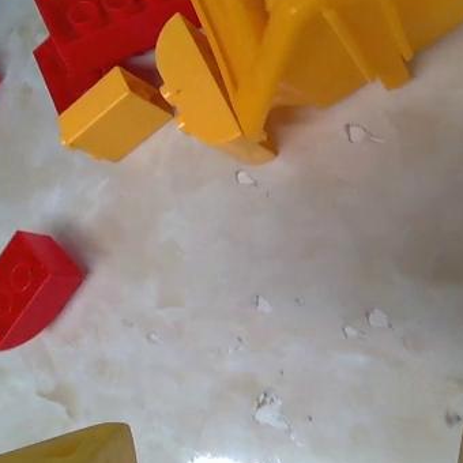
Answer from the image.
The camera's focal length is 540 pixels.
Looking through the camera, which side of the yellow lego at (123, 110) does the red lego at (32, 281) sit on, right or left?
Left

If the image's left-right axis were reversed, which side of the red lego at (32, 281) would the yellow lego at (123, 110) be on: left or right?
Left

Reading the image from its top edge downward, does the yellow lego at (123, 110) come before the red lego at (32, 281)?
Yes

